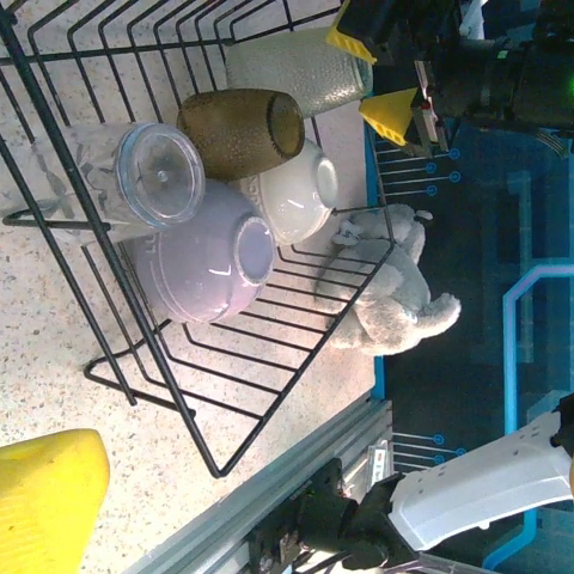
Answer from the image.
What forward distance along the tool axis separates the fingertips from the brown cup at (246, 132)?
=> 0.285 m
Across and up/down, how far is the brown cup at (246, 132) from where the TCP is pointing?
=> left 0.067 m, then up 0.019 m
